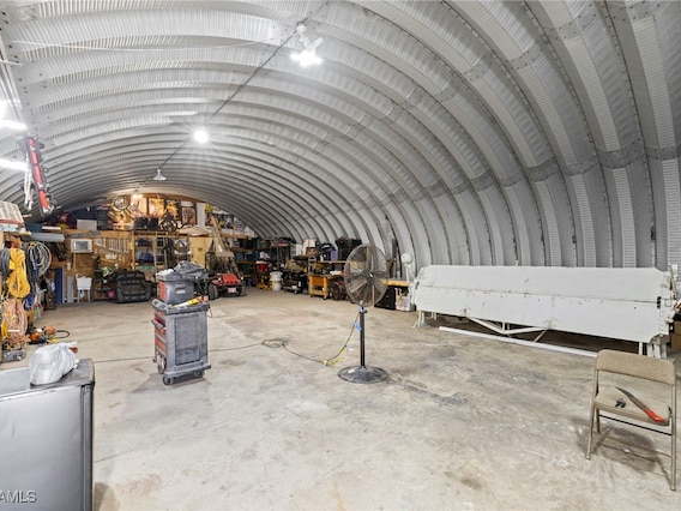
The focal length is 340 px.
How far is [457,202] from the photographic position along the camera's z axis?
24.9 ft

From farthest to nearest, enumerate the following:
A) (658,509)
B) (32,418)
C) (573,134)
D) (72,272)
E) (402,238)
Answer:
(72,272) > (402,238) > (573,134) > (658,509) > (32,418)

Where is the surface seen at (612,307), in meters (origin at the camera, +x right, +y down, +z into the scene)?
(3.80, 0.73, 4.81)

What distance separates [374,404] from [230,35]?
463 centimetres

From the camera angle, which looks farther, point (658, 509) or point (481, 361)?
point (481, 361)

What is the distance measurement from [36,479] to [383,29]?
5.27 m

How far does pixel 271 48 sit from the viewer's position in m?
4.73

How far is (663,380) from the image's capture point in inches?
92.0

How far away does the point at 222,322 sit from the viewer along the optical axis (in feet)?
25.2

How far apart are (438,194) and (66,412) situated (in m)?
7.40

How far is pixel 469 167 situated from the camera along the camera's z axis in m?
6.65

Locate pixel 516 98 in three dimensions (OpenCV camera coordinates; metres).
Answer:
(2.64, -2.35, 5.15)

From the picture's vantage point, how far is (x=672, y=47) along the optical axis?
3.82m

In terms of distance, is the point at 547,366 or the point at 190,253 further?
the point at 190,253

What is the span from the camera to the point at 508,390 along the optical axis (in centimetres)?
381

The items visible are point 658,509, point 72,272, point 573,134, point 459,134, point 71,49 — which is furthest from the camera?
point 72,272

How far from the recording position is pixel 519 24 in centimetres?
404

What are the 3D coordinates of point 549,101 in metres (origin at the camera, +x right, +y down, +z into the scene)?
(2.92, -2.15, 4.78)

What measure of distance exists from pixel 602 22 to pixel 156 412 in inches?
247

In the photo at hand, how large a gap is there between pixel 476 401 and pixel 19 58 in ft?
21.0

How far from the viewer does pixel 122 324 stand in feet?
24.5

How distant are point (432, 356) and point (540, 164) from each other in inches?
149
